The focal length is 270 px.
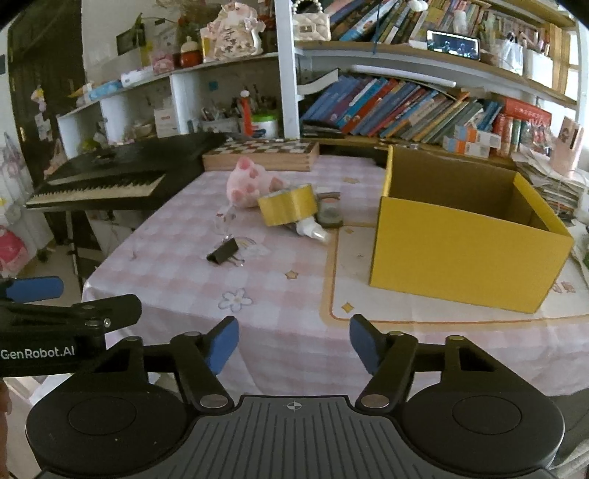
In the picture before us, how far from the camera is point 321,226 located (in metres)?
0.423

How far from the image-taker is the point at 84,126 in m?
1.023

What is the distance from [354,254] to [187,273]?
0.230m

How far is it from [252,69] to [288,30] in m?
0.365

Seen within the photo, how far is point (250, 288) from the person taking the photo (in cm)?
32.6

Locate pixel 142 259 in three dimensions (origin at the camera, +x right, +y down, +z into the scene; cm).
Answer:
(-24.1, 0.7, 38.4)

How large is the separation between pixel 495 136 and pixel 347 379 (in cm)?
79.2

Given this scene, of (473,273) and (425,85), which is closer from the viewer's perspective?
(473,273)

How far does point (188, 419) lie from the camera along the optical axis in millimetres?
48

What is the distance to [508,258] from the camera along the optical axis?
0.226 meters

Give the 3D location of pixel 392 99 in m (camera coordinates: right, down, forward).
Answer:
(0.279, -0.451, 0.672)

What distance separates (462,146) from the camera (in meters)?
0.648

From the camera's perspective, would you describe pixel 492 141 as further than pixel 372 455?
Yes

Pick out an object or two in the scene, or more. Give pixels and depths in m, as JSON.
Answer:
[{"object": "yellow box", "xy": [468, 235], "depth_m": 0.230}, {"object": "cream mat", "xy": [353, 295], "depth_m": 0.309}]

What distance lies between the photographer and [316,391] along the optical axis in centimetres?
34.1

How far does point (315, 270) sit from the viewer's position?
0.347 meters

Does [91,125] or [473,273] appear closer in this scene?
[473,273]

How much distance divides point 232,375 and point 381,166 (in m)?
0.572
